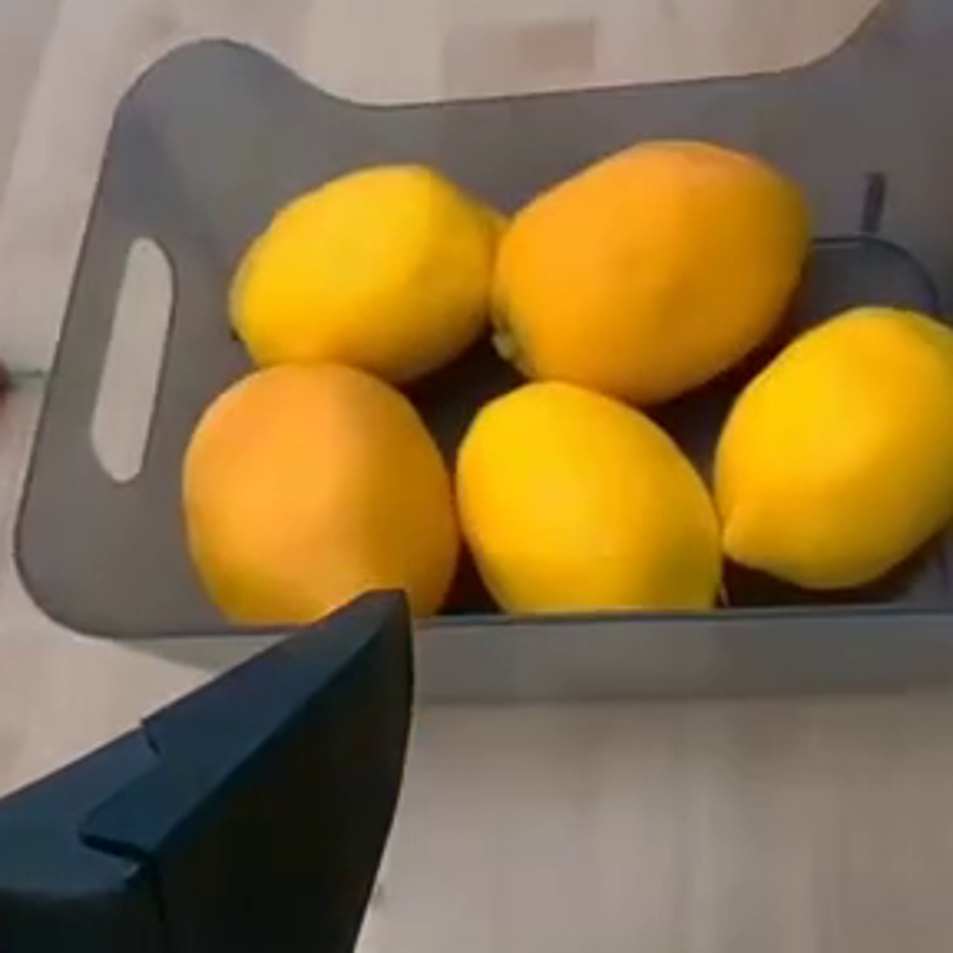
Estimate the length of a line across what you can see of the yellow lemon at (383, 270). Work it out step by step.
Real size ≈ 5.7 cm
Edge pixels: (248, 254), (487, 284)
Size in the image = sqrt((487 - 248)^2 + (284 - 254)^2) = 241 px
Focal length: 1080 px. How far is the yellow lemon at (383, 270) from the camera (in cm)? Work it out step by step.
Depth = focal length * real size / size in the image = 1080 * 5.7 / 241 = 25.5 cm
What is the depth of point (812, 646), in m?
0.19
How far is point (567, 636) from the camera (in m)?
0.18
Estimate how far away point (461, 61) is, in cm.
33.7
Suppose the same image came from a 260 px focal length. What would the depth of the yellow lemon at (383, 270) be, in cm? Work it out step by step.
Depth = focal length * real size / size in the image = 260 * 5.7 / 241 = 6.1 cm
